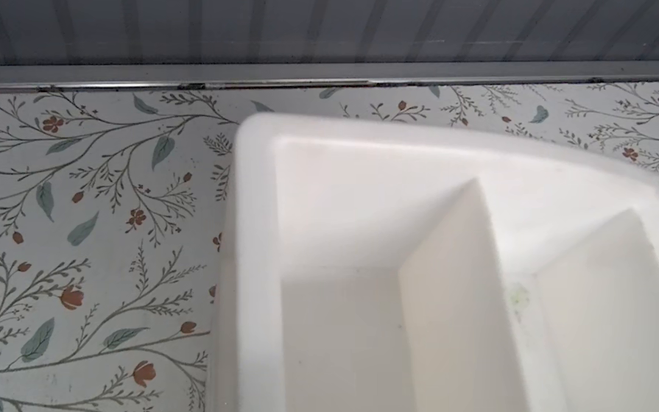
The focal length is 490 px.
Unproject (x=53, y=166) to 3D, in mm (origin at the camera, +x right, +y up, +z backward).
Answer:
(-224, 30, -375)

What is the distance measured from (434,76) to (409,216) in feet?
1.24

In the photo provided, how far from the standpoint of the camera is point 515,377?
0.14 meters

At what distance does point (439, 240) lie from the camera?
0.18 metres

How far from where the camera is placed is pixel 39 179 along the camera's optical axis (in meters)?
0.37

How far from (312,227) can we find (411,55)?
40.6cm

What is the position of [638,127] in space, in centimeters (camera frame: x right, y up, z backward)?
(30.4, 7.2, -54.8)

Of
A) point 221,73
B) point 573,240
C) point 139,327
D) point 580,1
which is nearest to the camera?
point 573,240

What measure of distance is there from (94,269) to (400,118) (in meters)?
0.30

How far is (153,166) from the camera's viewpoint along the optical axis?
1.306ft

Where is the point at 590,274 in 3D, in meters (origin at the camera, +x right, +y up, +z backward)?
(0.093, -0.024, -0.195)

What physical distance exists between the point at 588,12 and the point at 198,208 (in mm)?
429

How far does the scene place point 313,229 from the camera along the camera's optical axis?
0.17 m

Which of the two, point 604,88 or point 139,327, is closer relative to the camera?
point 139,327

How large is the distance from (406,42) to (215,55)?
191mm

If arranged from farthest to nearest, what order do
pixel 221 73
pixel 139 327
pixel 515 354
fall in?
1. pixel 221 73
2. pixel 139 327
3. pixel 515 354

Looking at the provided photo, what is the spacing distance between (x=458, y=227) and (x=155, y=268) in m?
0.26

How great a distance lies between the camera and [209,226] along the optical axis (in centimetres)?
38.8

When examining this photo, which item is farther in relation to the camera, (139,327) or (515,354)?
(139,327)

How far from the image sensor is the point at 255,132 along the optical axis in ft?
0.43

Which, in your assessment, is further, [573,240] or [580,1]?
[580,1]

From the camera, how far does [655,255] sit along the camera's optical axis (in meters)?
0.18

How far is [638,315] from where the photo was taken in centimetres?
18.0
